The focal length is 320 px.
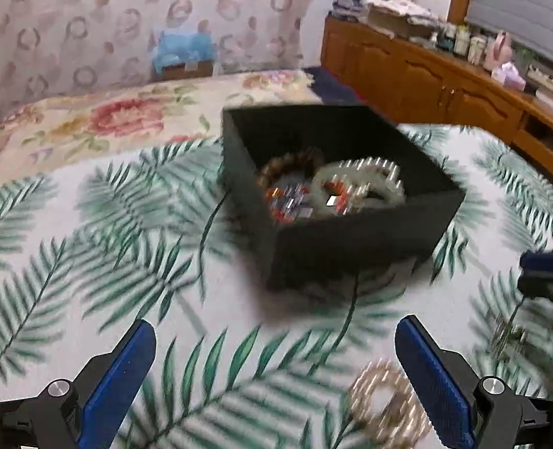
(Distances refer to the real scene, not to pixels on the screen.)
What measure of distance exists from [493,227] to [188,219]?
258mm

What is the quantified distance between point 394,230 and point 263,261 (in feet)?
0.248

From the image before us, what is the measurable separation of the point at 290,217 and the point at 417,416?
13.4 centimetres

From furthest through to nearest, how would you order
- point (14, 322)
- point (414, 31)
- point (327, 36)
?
point (327, 36)
point (414, 31)
point (14, 322)

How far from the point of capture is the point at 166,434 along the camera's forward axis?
0.114 m

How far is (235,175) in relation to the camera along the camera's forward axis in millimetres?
203

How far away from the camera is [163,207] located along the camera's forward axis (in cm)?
22.1

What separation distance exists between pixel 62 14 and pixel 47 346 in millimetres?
1984

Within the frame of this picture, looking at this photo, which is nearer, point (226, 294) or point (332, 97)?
point (226, 294)

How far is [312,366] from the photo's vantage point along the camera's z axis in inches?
5.79

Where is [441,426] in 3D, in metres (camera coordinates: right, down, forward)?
(0.047, 0.056, 0.067)

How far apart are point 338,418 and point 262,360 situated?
0.048 m

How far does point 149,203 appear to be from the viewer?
22.2 cm

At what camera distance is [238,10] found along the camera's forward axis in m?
1.654

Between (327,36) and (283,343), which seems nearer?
(283,343)

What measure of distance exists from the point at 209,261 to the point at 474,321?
0.571ft

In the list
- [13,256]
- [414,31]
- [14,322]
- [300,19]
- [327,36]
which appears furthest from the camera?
[327,36]

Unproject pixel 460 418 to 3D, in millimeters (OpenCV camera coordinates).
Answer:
(46, 48, 59)

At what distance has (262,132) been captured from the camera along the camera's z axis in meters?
0.238

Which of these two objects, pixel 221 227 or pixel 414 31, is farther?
pixel 414 31

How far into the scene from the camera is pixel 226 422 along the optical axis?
12.2 cm

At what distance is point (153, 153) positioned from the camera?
0.877 feet

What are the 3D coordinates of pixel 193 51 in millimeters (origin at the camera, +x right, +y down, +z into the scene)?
(-494, -1036, 1654)
